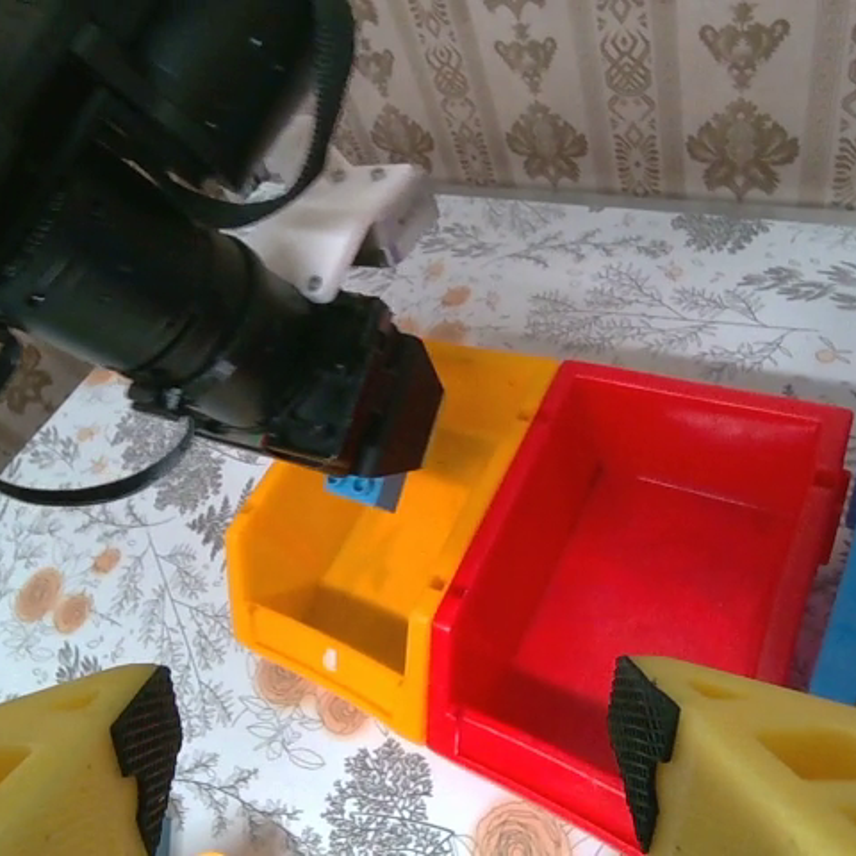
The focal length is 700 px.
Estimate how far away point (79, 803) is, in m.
0.066
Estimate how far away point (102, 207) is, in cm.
17.4
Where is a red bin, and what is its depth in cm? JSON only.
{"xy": [648, 537], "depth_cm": 34.2}
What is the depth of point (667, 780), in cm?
7.8
